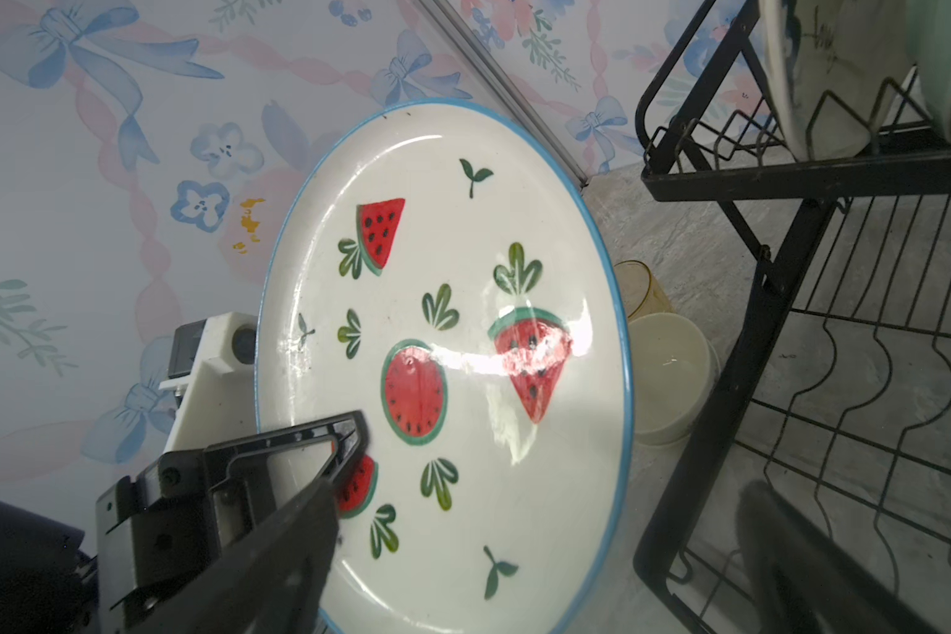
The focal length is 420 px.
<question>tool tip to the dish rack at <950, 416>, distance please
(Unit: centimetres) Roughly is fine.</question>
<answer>35 centimetres</answer>
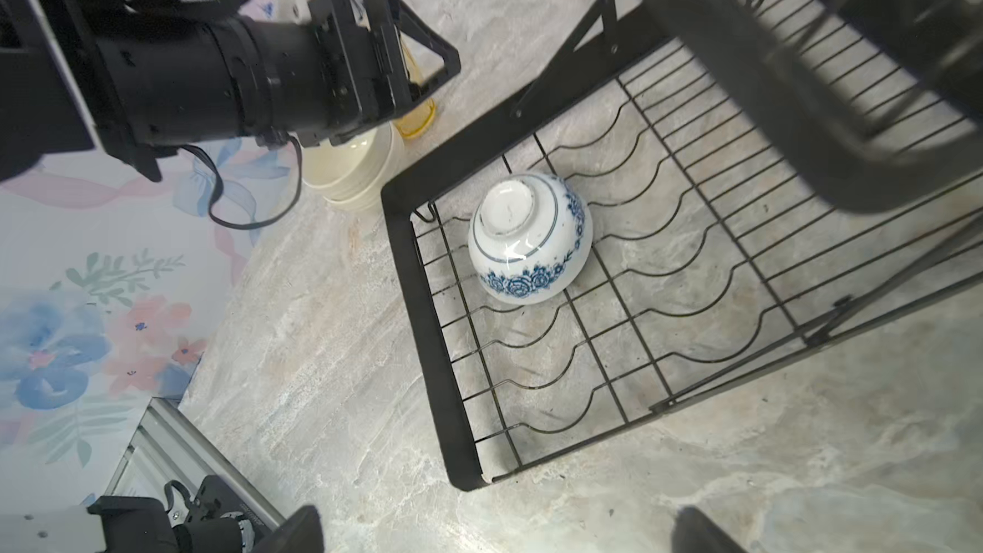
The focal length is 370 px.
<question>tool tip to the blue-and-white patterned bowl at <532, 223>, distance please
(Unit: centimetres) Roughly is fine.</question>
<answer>23 centimetres</answer>
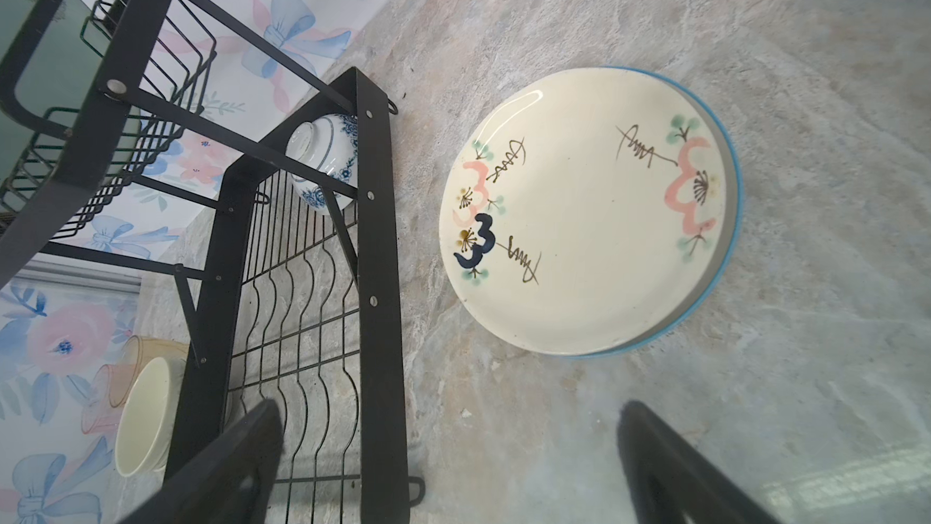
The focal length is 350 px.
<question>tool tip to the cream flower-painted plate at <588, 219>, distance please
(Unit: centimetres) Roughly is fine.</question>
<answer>20 centimetres</answer>
